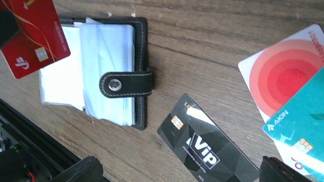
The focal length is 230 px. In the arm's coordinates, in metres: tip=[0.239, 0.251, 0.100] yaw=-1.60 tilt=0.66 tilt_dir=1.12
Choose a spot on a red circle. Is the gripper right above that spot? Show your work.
Red circle: pixel (286, 71)
Where the gripper would land: (251, 116)
Offset right in the picture ≈ 0.020 m
Offset up in the picture ≈ 0.034 m
Picture right, in the arm's axes = (cos(yaw), sin(yaw)) = (cos(-1.60), sin(-1.60)) = (-0.029, -1.000)
Picture up, in the arm's axes = (-sin(yaw), cos(yaw)) = (1.000, -0.029)
Move = offset right * picture right + offset up * picture up = 0.020 * (-0.029, -1.000) + 0.034 * (1.000, -0.029) = (0.033, -0.021) m
Goal = tip + move = (0.239, 0.251) + (0.033, -0.021) = (0.272, 0.230) m
Length of the move = sqrt(0.033^2 + (-0.021)^2) = 0.039 m
Lined up (within 0.02 m)? 0.039 >= 0.02, so no
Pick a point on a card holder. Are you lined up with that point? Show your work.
Card holder: pixel (89, 71)
Where the gripper would land: (251, 116)
Offset right in the picture ≈ -0.164 m
Offset up in the picture ≈ 0.022 m
Picture right, in the arm's axes = (cos(yaw), sin(yaw)) = (cos(-1.60), sin(-1.60)) = (-0.029, -1.000)
Picture up, in the arm's axes = (-sin(yaw), cos(yaw)) = (1.000, -0.029)
Move = offset right * picture right + offset up * picture up = -0.164 * (-0.029, -1.000) + 0.022 * (1.000, -0.029) = (0.027, 0.163) m
Goal = tip + move = (0.239, 0.251) + (0.027, 0.163) = (0.266, 0.414) m
Length of the move = sqrt(0.027^2 + 0.163^2) = 0.165 m
Lined up (within 0.02 m)? 0.165 >= 0.02, so no
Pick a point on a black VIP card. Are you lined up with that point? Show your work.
Black VIP card: pixel (205, 155)
Where the gripper would land: (251, 116)
Offset right in the picture ≈ -0.037 m
Offset up in the picture ≈ -0.041 m
Picture right, in the arm's axes = (cos(yaw), sin(yaw)) = (cos(-1.60), sin(-1.60)) = (-0.029, -1.000)
Picture up, in the arm's axes = (-sin(yaw), cos(yaw)) = (1.000, -0.029)
Move = offset right * picture right + offset up * picture up = -0.037 * (-0.029, -1.000) + (-0.041) * (1.000, -0.029) = (-0.040, 0.038) m
Goal = tip + move = (0.239, 0.251) + (-0.040, 0.038) = (0.199, 0.289) m
Length of the move = sqrt((-0.040)^2 + 0.038^2) = 0.055 m
Lined up (within 0.02 m)? 0.055 >= 0.02, so no
